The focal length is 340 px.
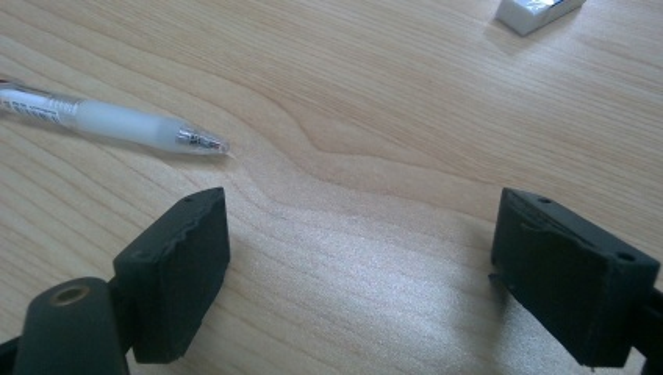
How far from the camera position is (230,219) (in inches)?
4.27

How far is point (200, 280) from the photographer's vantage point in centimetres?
7.3

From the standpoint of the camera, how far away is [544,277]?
0.071 m

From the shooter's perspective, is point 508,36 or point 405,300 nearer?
point 405,300

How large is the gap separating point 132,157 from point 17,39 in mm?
92

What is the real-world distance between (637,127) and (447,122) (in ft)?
0.230

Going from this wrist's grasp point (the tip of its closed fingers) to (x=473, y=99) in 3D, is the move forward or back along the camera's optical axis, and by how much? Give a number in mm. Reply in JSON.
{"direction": "forward", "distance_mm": 20}

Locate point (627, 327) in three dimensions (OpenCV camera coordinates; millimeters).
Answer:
(52, 25, 60)

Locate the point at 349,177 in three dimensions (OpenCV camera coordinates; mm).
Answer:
(6, -3, 116)

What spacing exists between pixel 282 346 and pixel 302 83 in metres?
0.096

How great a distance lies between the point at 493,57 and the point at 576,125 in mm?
43

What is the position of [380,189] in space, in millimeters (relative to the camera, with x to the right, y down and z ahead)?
(17, 1, 113)

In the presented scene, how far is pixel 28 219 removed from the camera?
109 mm

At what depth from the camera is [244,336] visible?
92mm

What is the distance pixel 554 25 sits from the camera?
0.501 ft

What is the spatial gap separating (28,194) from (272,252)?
8.6 cm

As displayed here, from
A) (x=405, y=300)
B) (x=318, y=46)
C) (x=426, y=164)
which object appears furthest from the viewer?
(x=318, y=46)

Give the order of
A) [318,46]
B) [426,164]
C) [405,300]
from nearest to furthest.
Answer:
[405,300]
[426,164]
[318,46]

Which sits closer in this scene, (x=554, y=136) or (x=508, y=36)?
(x=554, y=136)

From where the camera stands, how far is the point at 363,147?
121 mm

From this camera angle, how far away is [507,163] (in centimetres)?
11.8

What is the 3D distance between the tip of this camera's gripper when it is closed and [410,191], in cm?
1.8

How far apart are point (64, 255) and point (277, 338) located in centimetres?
7.1

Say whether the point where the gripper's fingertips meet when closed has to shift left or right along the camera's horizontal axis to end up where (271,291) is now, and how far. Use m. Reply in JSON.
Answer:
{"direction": "left", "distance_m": 0.026}

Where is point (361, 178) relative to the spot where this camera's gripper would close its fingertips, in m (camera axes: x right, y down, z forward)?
(0.002, -0.009, 0.003)

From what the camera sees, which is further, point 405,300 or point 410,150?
point 410,150

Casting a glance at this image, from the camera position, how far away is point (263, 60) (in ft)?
0.468
